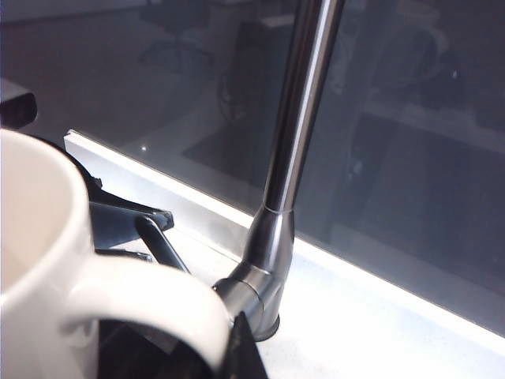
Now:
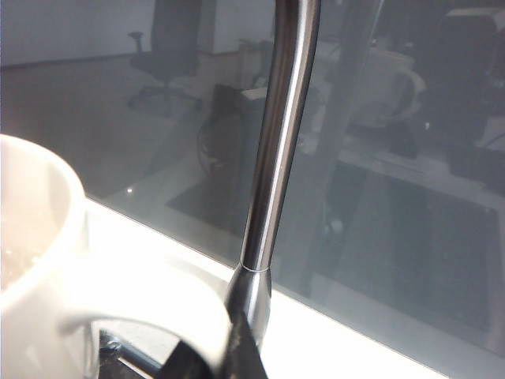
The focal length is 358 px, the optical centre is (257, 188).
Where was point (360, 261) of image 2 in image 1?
[387, 206]
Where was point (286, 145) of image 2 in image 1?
[315, 71]
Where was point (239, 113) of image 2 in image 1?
[260, 46]
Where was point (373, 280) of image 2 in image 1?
[401, 226]
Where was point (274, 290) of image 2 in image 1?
[296, 235]
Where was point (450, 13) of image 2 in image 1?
out of view
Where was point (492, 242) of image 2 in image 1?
out of view
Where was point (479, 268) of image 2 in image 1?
out of view
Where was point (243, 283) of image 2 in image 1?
[265, 226]
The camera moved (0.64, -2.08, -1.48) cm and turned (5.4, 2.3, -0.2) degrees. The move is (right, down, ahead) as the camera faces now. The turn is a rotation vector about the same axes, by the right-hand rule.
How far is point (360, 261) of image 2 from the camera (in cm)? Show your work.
In image 1: (387, 206)
Lens distortion: small
Without the rotation = (387, 206) rotated by (-5.4, -2.3, 0.2) degrees = (372, 240)
Shift in y = 240 - 261 = -21 px
Pixels from centre = 240 - 188 = 52 px
Depth = (focal length * move down - pixels from centre * move ahead) / shift = (358 * (-2.08) - 52 * (-1.48)) / (-21) = (-744.64 - (-76.96)) / (-21) = -667.68 / (-21) = 31.8 cm
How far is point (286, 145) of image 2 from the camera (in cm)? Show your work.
In image 1: (315, 71)
Lens distortion: small
Without the rotation = (315, 71) rotated by (-5.4, -2.3, 0.2) degrees = (299, 108)
Shift in y = 108 - 145 = -37 px
Pixels from centre = 108 - 188 = -80 px
Depth = (focal length * move down - pixels from centre * move ahead) / shift = (358 * (-2.08) - (-80) * (-1.48)) / (-37) = (-744.64 - 118.4) / (-37) = -863.04 / (-37) = 23.3 cm
